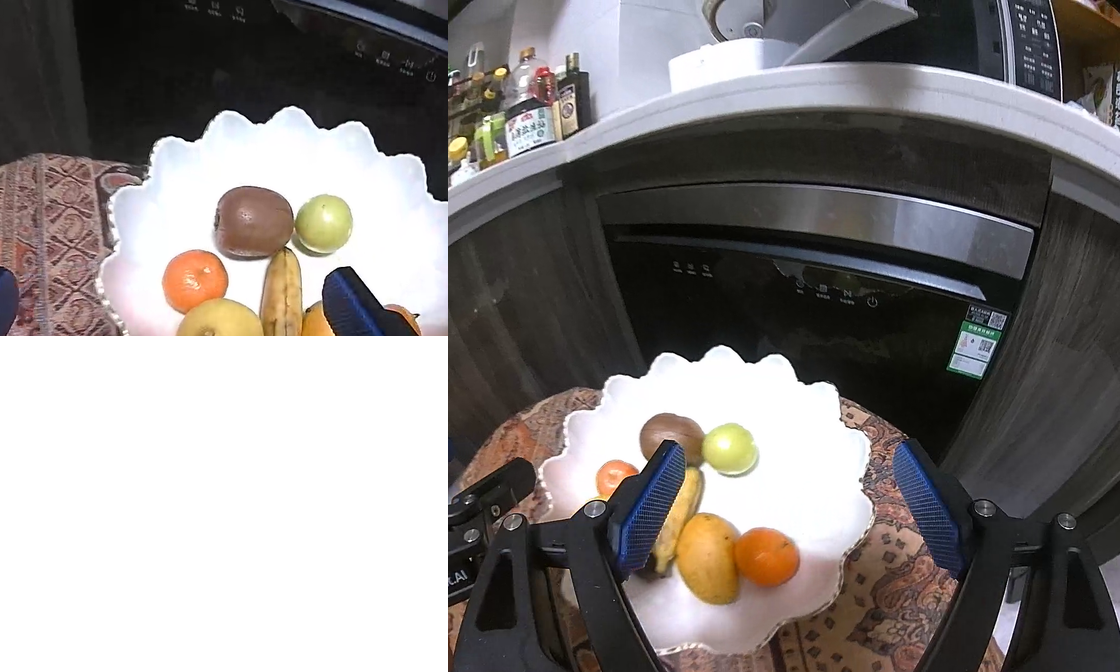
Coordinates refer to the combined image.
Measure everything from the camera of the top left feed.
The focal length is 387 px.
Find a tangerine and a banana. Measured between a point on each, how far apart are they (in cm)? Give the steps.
Tangerine: pixel (195, 280), depth ~ 24.9 cm
Banana: pixel (282, 317), depth ~ 23.8 cm
Gap across the image ~ 6.4 cm
Depth gap = 24.9 - 23.8 = 1.1 cm
Distance = sqrt(gap across the image**2 + depth gap**2) = sqrt(6.4**2 + 1.1**2) = 6.5 cm
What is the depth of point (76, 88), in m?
0.59
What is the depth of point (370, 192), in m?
0.31
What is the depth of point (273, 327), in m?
0.24
